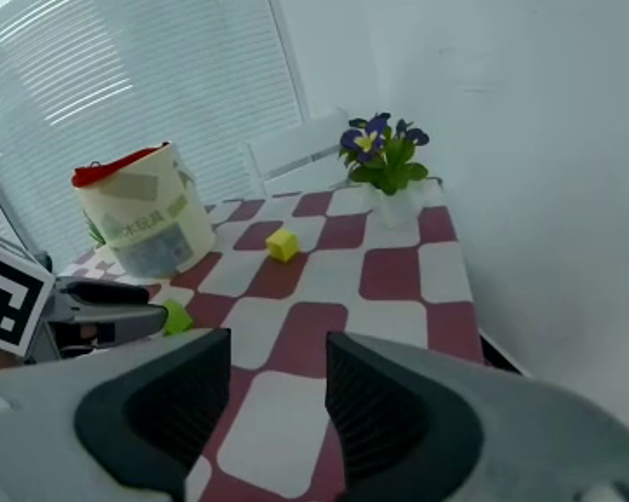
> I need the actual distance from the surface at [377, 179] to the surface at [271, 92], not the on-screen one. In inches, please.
Estimated: 24.1 in.
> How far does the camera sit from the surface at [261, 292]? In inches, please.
Somewhere near 12.6 in.
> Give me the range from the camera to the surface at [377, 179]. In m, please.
0.298 m.
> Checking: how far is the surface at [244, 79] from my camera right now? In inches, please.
Estimated at 26.0 in.
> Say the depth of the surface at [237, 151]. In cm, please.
It's about 76.9 cm away.
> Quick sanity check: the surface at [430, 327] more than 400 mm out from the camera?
No.
